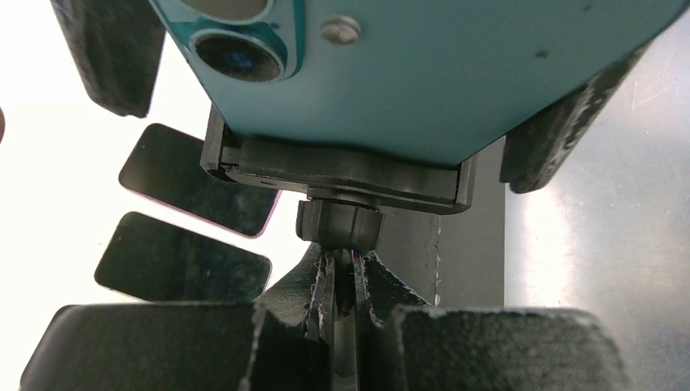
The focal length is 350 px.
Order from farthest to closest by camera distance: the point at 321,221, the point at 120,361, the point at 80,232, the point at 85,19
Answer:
the point at 80,232 > the point at 321,221 > the point at 85,19 > the point at 120,361

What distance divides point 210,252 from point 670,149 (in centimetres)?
50.6

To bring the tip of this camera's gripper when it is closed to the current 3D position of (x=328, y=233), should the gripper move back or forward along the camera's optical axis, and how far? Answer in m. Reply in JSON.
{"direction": "back", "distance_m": 0.039}

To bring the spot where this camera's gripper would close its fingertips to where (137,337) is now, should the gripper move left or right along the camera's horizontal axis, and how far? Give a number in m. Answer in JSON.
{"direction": "left", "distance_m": 0.018}

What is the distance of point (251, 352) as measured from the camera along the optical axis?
0.031 metres

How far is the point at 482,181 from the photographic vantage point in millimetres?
366

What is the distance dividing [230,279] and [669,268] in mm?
438

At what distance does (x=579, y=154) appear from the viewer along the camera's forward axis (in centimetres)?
38.4

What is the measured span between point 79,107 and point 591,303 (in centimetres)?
55.0

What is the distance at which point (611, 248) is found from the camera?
360 mm

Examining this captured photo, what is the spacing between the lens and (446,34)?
0.055 metres

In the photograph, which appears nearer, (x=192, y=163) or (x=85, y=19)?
(x=85, y=19)

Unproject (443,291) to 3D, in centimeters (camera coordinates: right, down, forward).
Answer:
(8.8, 8.7, 33.3)

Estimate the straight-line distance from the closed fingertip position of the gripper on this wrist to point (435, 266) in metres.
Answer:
0.212

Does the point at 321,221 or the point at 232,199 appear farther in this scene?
the point at 232,199

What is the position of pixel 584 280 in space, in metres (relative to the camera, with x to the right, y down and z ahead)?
(0.234, 0.081, 0.350)

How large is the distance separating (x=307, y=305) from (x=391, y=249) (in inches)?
10.62

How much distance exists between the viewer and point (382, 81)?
0.070 meters

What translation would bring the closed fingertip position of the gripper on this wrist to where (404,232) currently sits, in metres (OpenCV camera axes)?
(0.054, 0.014, 0.195)

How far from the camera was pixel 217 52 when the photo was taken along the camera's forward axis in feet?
0.204

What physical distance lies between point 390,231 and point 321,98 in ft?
0.898

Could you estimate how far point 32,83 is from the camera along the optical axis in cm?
35.8

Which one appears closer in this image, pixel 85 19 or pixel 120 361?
pixel 120 361

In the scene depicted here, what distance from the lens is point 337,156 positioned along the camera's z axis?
103 millimetres

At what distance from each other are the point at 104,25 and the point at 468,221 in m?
0.335

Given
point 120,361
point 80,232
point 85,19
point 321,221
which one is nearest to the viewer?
point 120,361

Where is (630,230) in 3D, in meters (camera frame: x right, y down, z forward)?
(0.293, 0.033, 0.366)
